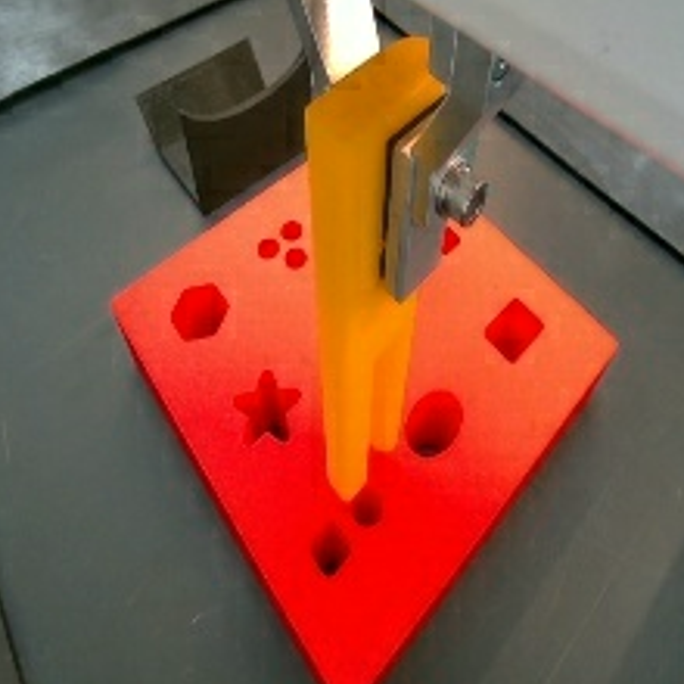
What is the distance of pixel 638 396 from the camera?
0.34 metres

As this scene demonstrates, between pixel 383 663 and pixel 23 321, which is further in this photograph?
pixel 23 321

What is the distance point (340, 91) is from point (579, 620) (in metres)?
0.26

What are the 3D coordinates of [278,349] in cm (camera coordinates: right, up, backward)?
(-3.8, -0.4, -29.3)

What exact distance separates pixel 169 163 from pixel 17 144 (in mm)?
154

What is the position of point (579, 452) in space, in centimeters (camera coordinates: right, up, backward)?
(15.7, -5.5, -31.7)

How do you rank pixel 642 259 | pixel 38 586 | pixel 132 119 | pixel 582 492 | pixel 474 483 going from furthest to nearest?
pixel 132 119 → pixel 642 259 → pixel 582 492 → pixel 38 586 → pixel 474 483

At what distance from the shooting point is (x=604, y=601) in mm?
274

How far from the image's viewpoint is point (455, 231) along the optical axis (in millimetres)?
340

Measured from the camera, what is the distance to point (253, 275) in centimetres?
32.0

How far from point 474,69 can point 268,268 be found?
0.780ft

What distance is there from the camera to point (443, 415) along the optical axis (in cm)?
28.9

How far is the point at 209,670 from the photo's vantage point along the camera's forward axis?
259mm

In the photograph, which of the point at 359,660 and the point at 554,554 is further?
the point at 554,554

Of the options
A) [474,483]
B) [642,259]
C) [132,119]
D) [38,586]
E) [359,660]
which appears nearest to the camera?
[359,660]

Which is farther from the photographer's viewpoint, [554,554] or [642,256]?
[642,256]

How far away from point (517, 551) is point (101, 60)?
0.54 m

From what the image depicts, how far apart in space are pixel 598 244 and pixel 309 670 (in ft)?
1.11

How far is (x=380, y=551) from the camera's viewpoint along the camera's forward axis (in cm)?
23.9

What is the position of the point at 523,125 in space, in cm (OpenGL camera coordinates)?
(17.7, 15.8, -46.7)

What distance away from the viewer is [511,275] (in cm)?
32.2

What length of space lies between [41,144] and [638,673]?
0.56 meters

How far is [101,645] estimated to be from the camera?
0.866ft
